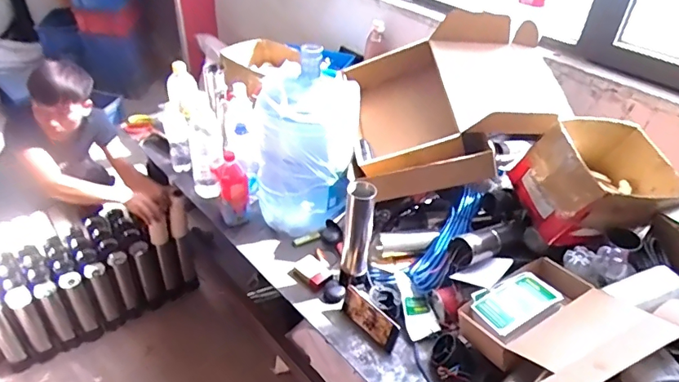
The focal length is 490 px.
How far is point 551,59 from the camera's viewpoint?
1656 millimetres

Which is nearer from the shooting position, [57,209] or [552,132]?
[552,132]

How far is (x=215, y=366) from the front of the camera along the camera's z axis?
1687mm

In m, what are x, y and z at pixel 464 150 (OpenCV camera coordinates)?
(0.321, -0.103, 1.261)

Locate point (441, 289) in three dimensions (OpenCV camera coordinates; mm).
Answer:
(237, 228, 1143)

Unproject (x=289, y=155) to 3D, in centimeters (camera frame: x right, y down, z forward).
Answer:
(-13.2, -9.4, 130.0)

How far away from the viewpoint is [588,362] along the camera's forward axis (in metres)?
0.83

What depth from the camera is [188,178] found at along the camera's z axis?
5.206ft

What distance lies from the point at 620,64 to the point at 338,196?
3.400 feet

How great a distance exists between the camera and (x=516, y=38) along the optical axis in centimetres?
155.3

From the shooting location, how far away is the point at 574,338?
0.91m

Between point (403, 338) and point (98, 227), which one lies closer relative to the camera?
point (403, 338)

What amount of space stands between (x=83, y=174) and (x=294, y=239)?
36.48 inches

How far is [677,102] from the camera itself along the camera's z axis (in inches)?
56.48

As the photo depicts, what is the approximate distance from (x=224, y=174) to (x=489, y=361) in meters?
0.82

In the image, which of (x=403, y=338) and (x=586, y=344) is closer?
(x=586, y=344)

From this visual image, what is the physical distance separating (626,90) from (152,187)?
174.0cm

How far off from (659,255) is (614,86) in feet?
2.06

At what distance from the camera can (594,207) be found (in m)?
1.09

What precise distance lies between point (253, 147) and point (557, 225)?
2.790 ft

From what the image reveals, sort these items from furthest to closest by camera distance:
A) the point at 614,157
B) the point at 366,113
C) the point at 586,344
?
the point at 366,113, the point at 614,157, the point at 586,344

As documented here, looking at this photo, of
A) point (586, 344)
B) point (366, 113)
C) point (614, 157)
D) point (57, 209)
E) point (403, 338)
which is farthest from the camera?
point (57, 209)

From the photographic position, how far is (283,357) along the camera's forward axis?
5.613 feet
